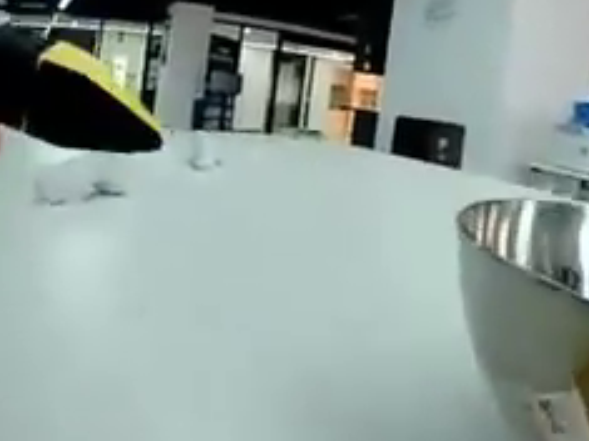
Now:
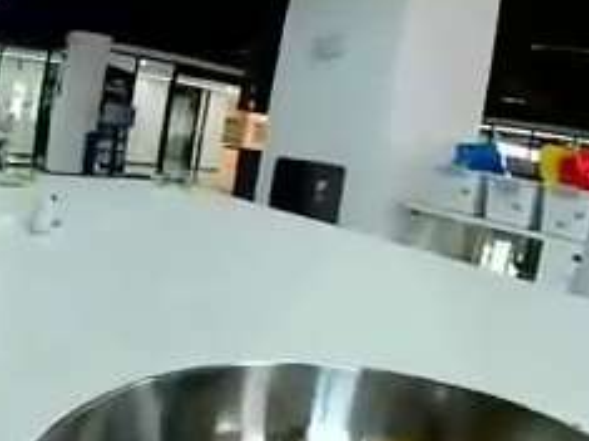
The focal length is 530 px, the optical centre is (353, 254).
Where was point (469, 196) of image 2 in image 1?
[588, 155]
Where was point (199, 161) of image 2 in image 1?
[307, 127]
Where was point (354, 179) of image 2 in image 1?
[474, 137]
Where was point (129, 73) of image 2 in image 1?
[233, 42]
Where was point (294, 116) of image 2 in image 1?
[411, 76]
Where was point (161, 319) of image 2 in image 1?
[362, 230]
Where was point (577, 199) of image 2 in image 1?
out of view
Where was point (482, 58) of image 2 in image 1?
out of view
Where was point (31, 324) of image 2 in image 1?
[239, 230]
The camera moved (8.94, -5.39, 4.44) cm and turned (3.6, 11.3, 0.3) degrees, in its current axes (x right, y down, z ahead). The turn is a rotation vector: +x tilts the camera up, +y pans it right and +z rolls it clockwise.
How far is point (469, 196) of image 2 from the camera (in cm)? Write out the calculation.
In image 1: (588, 155)
Lens distortion: too large to triangulate
Depth ≈ 266.0 cm
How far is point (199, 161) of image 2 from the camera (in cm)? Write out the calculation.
In image 1: (307, 127)
Lens distortion: too large to triangulate
Depth ≈ 563.8 cm
